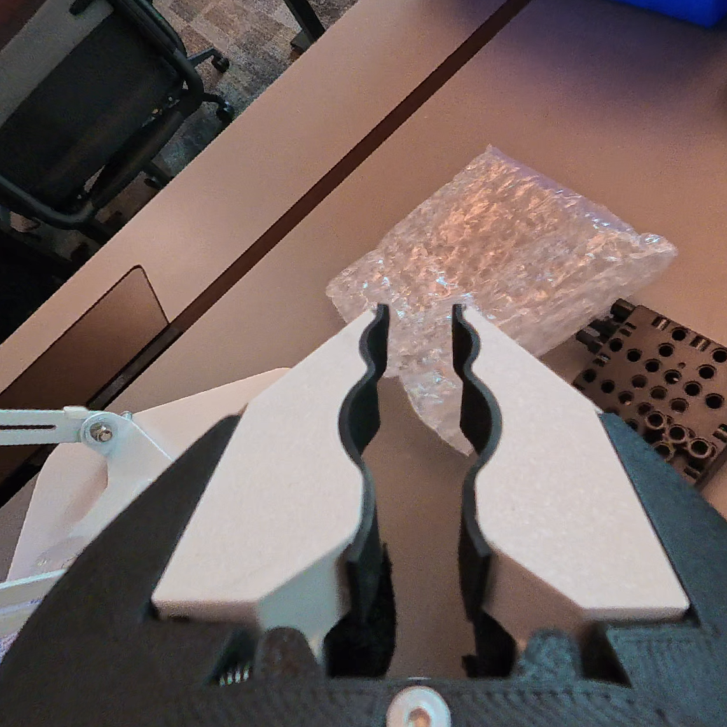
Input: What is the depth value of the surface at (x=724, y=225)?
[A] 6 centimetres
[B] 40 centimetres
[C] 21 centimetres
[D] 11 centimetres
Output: [C]
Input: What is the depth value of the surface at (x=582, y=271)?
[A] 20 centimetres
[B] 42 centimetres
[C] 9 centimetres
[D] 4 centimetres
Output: [A]
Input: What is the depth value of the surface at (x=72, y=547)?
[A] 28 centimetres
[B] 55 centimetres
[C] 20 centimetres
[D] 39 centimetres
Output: [A]
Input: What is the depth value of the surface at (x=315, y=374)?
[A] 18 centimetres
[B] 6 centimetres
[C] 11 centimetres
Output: [C]
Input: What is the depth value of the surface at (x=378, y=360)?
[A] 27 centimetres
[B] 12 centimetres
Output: [B]
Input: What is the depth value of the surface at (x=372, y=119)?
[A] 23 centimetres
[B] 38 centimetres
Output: [B]
